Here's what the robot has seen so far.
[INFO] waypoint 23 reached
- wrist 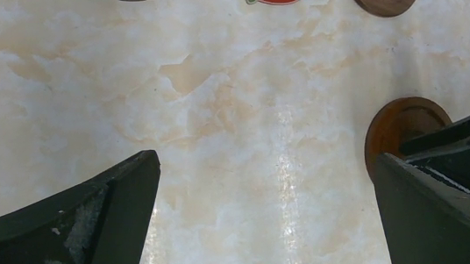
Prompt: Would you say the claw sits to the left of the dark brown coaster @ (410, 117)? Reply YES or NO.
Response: YES

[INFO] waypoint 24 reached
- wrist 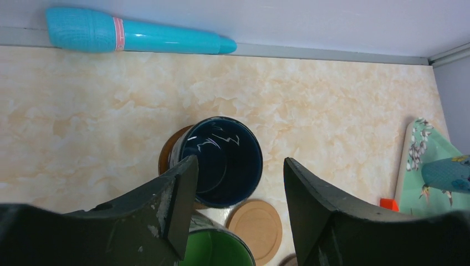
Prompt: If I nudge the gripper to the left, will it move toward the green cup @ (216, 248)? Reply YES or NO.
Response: YES

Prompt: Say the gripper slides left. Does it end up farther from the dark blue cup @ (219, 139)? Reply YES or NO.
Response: NO

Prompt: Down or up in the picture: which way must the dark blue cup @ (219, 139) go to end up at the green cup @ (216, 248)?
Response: Down

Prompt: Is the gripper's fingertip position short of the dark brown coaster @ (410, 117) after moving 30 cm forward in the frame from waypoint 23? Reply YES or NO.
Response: NO

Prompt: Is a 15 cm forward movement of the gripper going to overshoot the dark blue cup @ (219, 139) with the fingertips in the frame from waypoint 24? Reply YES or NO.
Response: YES

